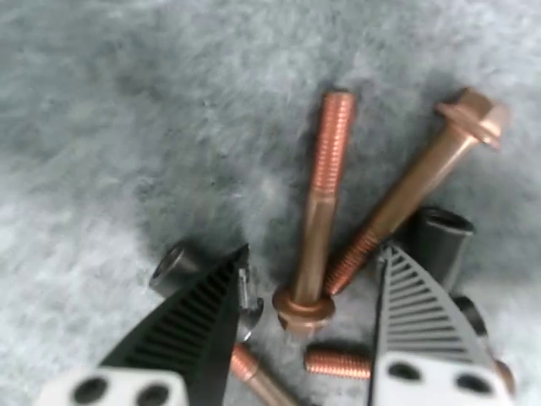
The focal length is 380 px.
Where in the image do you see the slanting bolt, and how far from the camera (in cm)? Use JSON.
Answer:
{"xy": [414, 190], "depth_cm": 11.1}

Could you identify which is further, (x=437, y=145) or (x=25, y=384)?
(x=25, y=384)

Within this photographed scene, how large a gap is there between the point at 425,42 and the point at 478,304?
0.090m

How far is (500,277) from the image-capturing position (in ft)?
0.419

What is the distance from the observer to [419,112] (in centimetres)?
10.7

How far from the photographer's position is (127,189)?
0.389 feet

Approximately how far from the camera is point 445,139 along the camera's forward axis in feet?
0.345

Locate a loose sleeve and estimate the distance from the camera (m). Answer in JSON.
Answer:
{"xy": [441, 241], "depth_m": 0.110}

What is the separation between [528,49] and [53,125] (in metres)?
0.133

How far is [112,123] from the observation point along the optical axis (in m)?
0.111

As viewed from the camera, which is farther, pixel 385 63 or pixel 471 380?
pixel 385 63

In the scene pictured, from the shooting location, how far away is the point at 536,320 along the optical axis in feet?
0.442

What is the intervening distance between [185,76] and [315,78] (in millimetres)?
36

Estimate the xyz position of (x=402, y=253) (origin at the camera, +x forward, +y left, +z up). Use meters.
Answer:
(0.113, -0.039, -0.015)

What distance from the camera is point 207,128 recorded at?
0.111 meters

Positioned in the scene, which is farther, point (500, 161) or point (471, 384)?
point (500, 161)

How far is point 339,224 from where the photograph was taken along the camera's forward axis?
12.1cm

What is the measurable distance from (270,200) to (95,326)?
8.2cm

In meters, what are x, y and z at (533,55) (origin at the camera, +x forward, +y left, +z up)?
(0.101, -0.070, 0.039)
